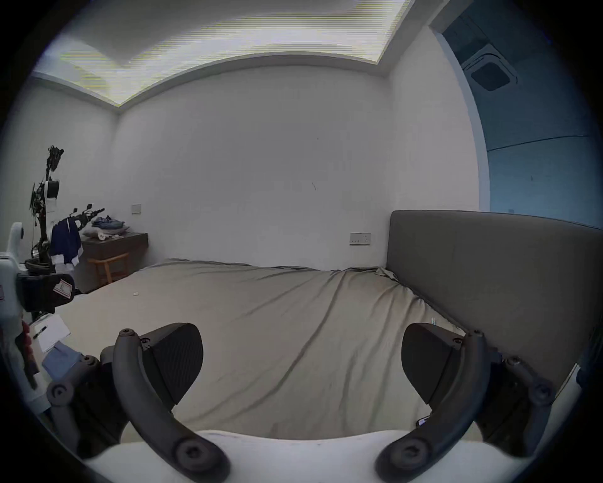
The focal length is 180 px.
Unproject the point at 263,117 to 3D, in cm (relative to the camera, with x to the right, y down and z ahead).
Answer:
(-31.3, -102.3, 122.1)

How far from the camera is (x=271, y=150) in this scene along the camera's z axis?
1.273 m

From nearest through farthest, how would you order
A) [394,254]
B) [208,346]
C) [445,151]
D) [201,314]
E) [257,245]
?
[208,346]
[201,314]
[445,151]
[394,254]
[257,245]

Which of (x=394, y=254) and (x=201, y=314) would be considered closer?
(x=201, y=314)

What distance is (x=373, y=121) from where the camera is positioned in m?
1.216

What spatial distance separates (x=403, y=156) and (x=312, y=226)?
3.248 feet

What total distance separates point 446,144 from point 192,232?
1982 mm

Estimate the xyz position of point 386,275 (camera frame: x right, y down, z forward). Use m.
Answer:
(0.645, 0.253, 1.248)

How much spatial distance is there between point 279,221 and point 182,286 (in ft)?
2.725

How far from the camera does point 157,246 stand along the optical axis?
54.54 inches

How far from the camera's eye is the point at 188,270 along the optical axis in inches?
46.00

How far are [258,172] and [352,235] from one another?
2.930 ft

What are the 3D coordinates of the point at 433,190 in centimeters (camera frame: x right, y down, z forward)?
(85.2, -33.0, 91.8)

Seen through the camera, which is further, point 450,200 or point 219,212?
point 219,212

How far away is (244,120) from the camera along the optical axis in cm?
122.3

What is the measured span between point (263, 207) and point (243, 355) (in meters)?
1.081

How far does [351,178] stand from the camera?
130.8 cm

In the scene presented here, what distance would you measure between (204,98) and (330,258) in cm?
190.6

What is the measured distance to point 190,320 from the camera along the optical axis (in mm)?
599

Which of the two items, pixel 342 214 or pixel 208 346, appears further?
pixel 342 214

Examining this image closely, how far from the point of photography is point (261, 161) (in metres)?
1.287

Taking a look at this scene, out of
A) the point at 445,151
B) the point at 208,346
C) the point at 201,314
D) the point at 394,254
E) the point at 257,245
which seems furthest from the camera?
the point at 257,245

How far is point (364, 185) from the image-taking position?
1318 millimetres
